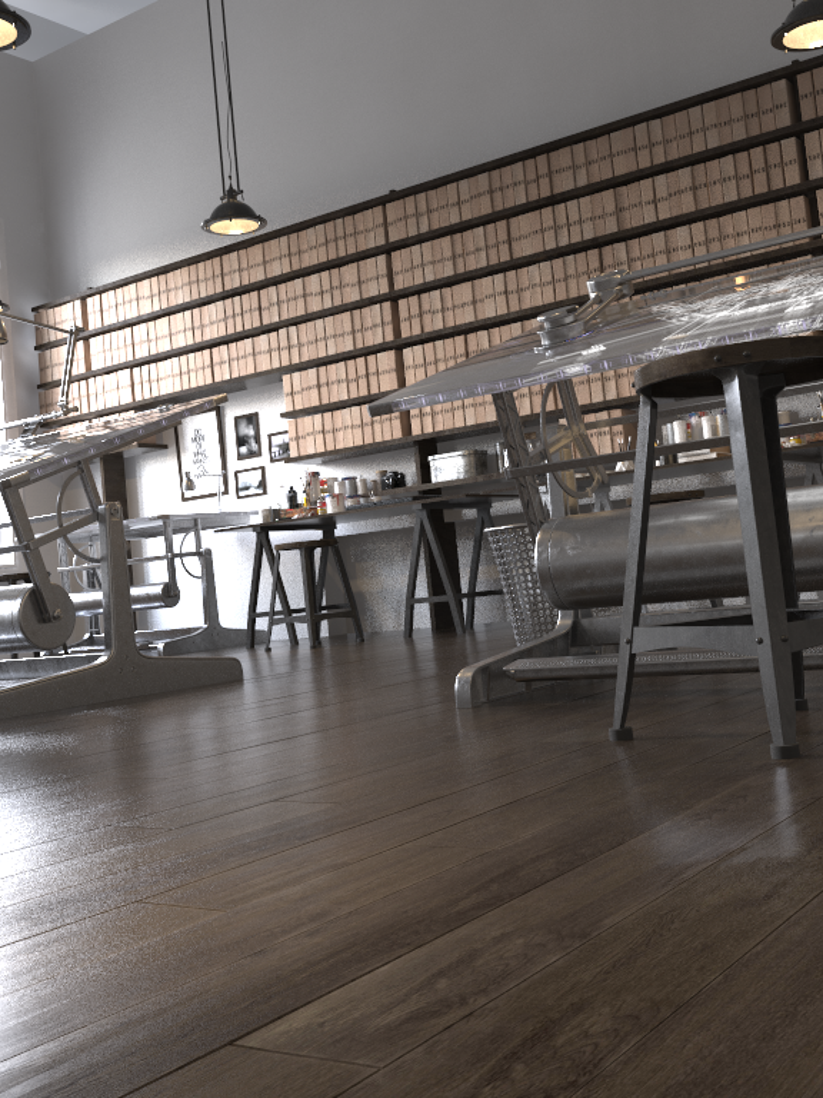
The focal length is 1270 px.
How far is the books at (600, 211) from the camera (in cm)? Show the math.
Edge pixels: (598, 193), (598, 236)
Real span ≈ 22.1 cm
Apparent span = 236 − 193 = 43 px
Distance = focal length × real span ÷ apparent span = 1270 × 22.1 ÷ 43 = 652.7 cm
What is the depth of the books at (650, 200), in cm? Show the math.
Edge pixels: (647, 178), (651, 222)
Real span ≈ 21.7 cm
Apparent span = √((651 − 647)² + (222 − 178)²) = 44 px
Distance = focal length × real span ÷ apparent span = 1270 × 21.7 ÷ 44 = 626.3 cm
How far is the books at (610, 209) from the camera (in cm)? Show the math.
Edge pixels: (607, 189), (611, 233)
Real span ≈ 22.0 cm
Apparent span = √((611 − 607)² + (233 − 189)²) = 44 px
Distance = focal length × real span ÷ apparent span = 1270 × 22.0 ÷ 44 = 635.0 cm
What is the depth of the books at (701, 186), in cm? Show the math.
Edge pixels: (697, 163), (703, 208)
Real span ≈ 21.7 cm
Apparent span = √((703 − 697)² + (208 − 163)²) = 45 px
Distance = focal length × real span ÷ apparent span = 1270 × 21.7 ÷ 45 = 612.4 cm
